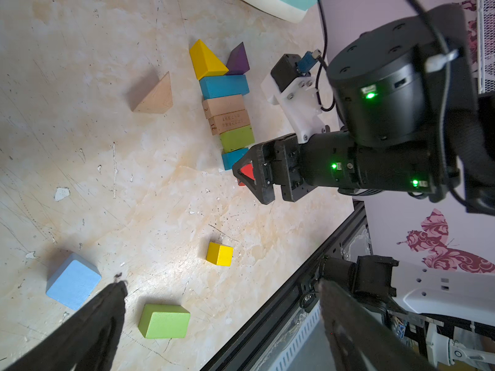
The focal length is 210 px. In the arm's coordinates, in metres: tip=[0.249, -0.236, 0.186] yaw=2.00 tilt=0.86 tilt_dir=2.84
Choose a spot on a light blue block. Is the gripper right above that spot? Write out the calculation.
Light blue block: pixel (73, 282)
Going straight down, the gripper lands at: (123, 244)
Error right in the picture ≈ -0.046 m
Error up in the picture ≈ -0.022 m
Picture right, in the arm's axes = (cos(yaw), sin(yaw)) = (cos(2.00), sin(2.00)) = (-0.416, 0.909)
Picture up, in the arm's axes = (-sin(yaw), cos(yaw)) = (-0.909, -0.416)
Move = error right × picture right + error up × picture up = -0.046 × (-0.416, 0.909) + (-0.022) × (-0.909, -0.416) = (0.039, -0.033) m
Goal = tip + move = (0.249, -0.236) + (0.039, -0.033) = (0.288, -0.269) m
Length of the move = √(0.039² + (-0.033)²) = 0.051 m
Lined up (within 0.02 m)? 0.051 ≥ 0.02, so no
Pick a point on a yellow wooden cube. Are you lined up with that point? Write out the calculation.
Yellow wooden cube: pixel (219, 255)
Going straight down, the gripper lands at: (123, 244)
Error right in the picture ≈ 0.118 m
Error up in the picture ≈ -0.023 m
Picture right, in the arm's axes = (cos(yaw), sin(yaw)) = (cos(2.00), sin(2.00)) = (-0.416, 0.909)
Picture up, in the arm's axes = (-sin(yaw), cos(yaw)) = (-0.909, -0.416)
Move = error right × picture right + error up × picture up = 0.118 × (-0.416, 0.909) + (-0.023) × (-0.909, -0.416) = (-0.028, 0.117) m
Goal = tip + move = (0.249, -0.236) + (-0.028, 0.117) = (0.221, -0.119) m
Length of the move = √((-0.028)² + 0.117²) = 0.120 m
Lined up (within 0.02 m)? 0.120 ≥ 0.02, so no
